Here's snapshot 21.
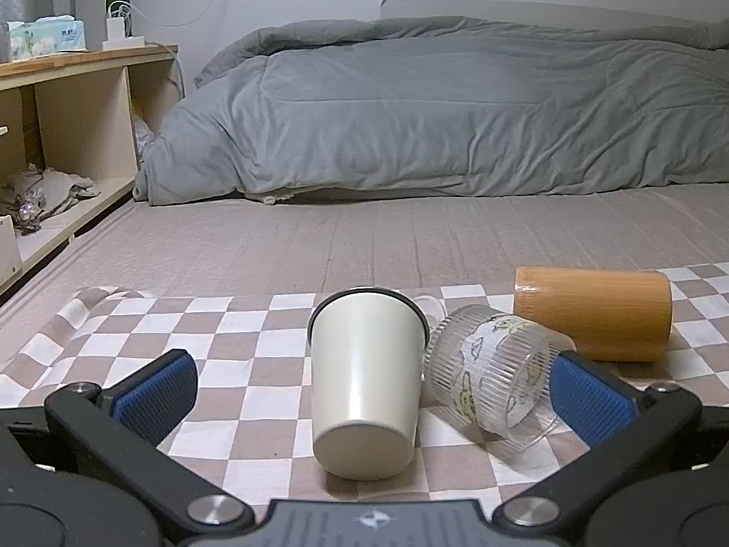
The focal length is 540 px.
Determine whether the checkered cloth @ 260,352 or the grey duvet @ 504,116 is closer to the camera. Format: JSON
{"estimate": "checkered cloth"}

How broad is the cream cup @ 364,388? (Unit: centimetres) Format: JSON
{"estimate_cm": 6.7}

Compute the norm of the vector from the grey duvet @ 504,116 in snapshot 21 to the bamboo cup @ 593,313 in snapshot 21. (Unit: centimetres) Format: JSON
{"estimate_cm": 78.0}

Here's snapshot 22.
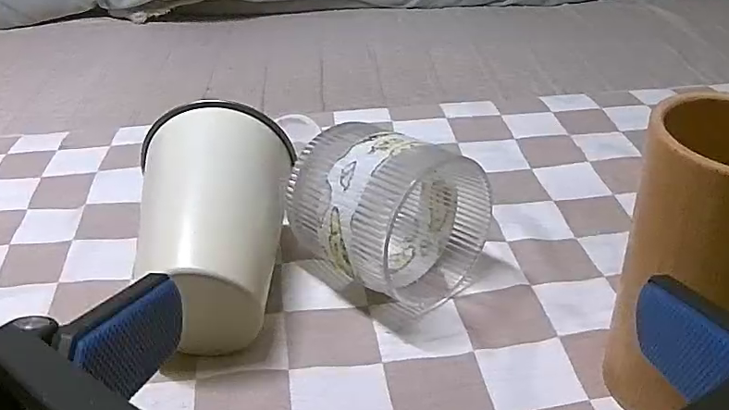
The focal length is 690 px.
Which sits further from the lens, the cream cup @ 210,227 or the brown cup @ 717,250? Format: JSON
{"estimate": "cream cup"}

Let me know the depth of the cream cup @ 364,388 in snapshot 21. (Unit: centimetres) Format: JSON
{"estimate_cm": 29.4}

